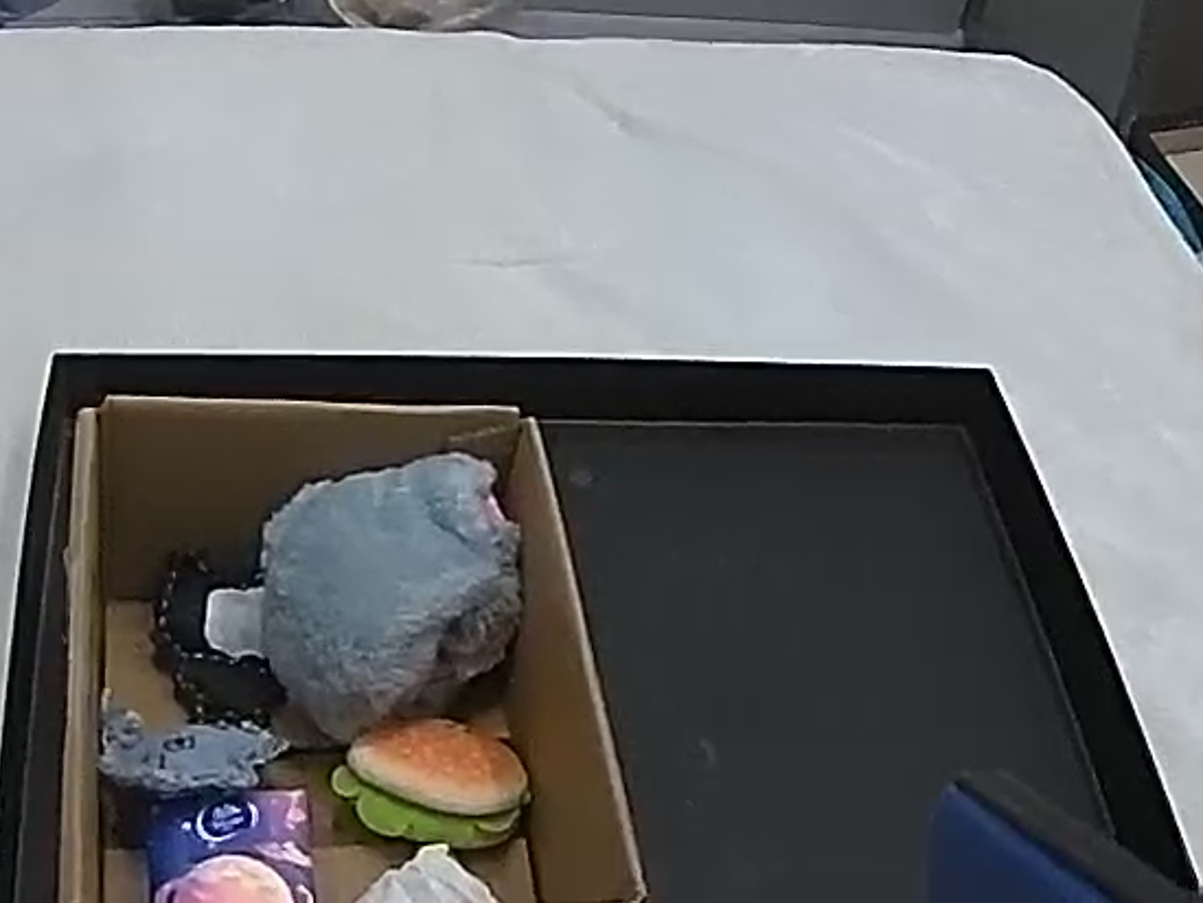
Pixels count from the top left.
nearer to lens (the black tray at (833, 599) / the small grey-blue toy at (395, 579)): the small grey-blue toy
the small grey-blue toy at (395, 579) width, estimated: 7.6 cm
the seemingly cardboard box at (163, 470) range from camera: 50.1 cm
